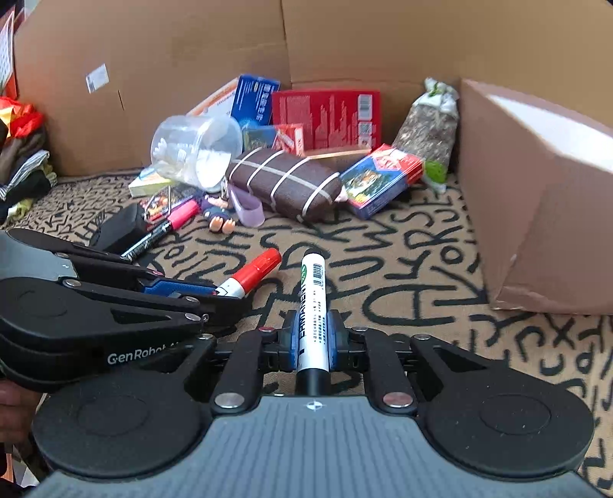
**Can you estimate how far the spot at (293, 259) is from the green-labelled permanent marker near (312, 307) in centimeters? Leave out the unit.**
10

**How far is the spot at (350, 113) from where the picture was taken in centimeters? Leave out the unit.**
32

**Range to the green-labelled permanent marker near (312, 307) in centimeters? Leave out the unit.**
14

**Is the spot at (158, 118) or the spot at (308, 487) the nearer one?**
spot at (308, 487)

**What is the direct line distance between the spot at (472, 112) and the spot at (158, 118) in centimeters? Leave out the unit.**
48

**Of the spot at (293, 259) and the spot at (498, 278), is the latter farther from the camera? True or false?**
false

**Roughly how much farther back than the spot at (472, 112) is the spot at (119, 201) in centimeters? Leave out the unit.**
14

